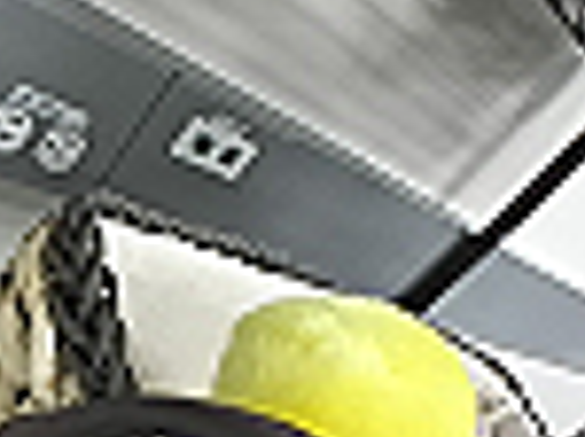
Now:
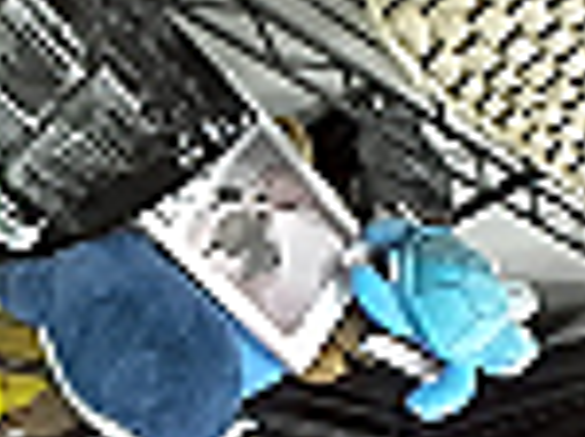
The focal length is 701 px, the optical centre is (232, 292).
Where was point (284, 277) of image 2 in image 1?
out of view
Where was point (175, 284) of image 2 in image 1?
out of view
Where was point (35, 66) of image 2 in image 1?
out of view
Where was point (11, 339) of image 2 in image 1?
out of view
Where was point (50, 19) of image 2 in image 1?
out of view
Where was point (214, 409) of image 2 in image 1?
out of view
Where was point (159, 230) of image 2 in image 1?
out of view
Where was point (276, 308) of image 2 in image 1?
out of view
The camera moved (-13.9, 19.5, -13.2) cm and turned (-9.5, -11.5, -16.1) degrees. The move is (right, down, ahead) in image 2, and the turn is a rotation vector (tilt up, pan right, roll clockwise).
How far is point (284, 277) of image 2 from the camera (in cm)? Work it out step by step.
In image 1: out of view, so can't triangulate
Depth ≈ 70.6 cm
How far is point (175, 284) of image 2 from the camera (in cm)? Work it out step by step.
In image 1: out of view, so can't triangulate
Depth ≈ 63.8 cm
